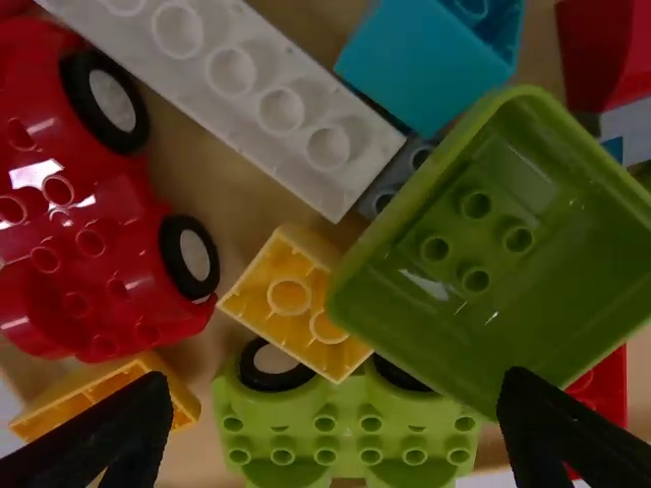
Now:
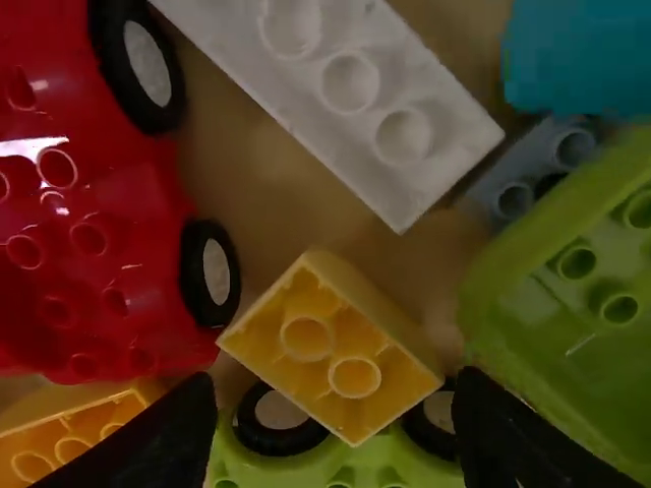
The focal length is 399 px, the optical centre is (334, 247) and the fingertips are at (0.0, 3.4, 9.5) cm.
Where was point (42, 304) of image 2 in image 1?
[64, 299]
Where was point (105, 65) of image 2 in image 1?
[76, 105]
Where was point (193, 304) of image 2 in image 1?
[179, 283]
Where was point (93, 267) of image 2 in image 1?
[97, 265]
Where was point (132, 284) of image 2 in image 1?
[129, 273]
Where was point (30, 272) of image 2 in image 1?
[51, 276]
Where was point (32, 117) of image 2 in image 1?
[32, 154]
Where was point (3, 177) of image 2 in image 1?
[19, 204]
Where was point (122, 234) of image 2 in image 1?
[114, 235]
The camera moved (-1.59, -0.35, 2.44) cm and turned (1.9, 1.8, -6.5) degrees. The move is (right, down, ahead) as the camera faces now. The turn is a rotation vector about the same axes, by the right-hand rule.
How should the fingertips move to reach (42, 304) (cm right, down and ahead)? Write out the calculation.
Match in image 1: (64, 299)
Lens distortion: small
Without the rotation = (64, 299) rotated by (-1.9, -1.8, 6.5) degrees = (39, 281)
Parallax in y = 281 - 304 = -23 px
Pixels from centre = 281 - 247 = 34 px
Depth = (focal length · move down - pixels from centre · move ahead) / parallax = (399 · (-0.35) - 34 · 2.44) / (-23) = (-139.65 - 82.96) / (-23) = -222.61 / (-23) = 9.7 cm
Right of the camera = (x - centre x) · depth / focal length = (42 - 334) · 9.7 / 399 = -7.1 cm
Down from the camera = (y - centre y) · depth / focal length = (304 - 247) · 9.7 / 399 = 1.4 cm
From the fingertips = (right, down, depth) - fingertips = (-7.1, 1.4, 9.7) - (0.0, 3.4, 9.5) = (-7.1, -2.0, 0.2) cm
Between the fingers? no
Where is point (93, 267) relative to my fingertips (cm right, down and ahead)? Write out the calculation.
Match in image 1: (97, 265)
Lens distortion: small, but the point shifts too little to triangulate reliably
Estimated depth ≈ 9.1 cm
Right of the camera = (x - centre x) · depth / focal length = (93 - 334) · 9.1 / 399 = -5.5 cm
Down from the camera = (y - centre y) · depth / focal length = (267 - 247) · 9.1 / 399 = 0.5 cm
From the fingertips = (right, down, depth) - fingertips = (-5.5, 0.5, 9.1) - (0.0, 3.4, 9.5) = (-5.5, -2.9, -0.4) cm
Between the fingers? no
